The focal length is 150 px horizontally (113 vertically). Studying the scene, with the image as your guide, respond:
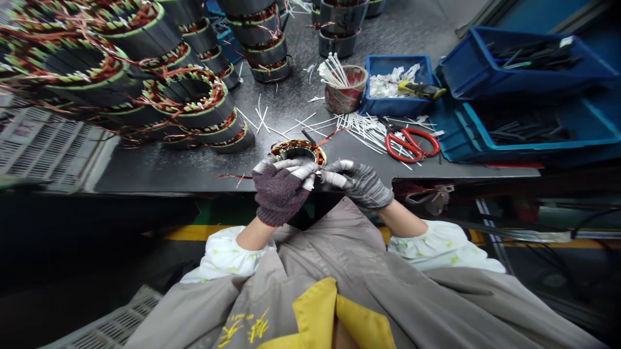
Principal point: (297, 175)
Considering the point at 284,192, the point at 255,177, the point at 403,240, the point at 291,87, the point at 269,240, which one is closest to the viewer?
the point at 284,192

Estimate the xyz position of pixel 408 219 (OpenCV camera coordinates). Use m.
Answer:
(0.188, 0.100, 0.261)

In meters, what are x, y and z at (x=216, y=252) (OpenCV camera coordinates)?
(-0.135, 0.171, 0.256)

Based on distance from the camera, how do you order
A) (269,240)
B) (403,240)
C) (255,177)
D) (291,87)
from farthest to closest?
(291,87) → (269,240) → (403,240) → (255,177)

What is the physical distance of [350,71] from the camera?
350 millimetres

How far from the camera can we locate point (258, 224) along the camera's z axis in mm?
261

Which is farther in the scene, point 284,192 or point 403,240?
point 403,240

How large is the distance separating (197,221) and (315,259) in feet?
3.688

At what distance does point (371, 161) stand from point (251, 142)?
29.6 centimetres

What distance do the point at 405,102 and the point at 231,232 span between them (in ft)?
1.738

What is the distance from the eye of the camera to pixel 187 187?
36.6 centimetres

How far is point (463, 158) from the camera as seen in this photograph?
0.320m

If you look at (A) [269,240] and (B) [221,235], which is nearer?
(B) [221,235]

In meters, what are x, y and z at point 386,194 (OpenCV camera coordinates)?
(0.147, 0.042, 0.252)

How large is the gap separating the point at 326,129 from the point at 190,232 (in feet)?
4.114

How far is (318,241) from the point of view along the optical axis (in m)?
0.332

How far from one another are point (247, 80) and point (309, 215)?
2.123 ft

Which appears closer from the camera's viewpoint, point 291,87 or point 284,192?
point 284,192

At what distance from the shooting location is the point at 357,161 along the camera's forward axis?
0.358 metres

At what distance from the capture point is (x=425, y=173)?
34.0 centimetres

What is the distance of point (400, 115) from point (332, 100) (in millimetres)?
183

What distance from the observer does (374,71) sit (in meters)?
0.427

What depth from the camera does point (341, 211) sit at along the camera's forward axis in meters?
0.507
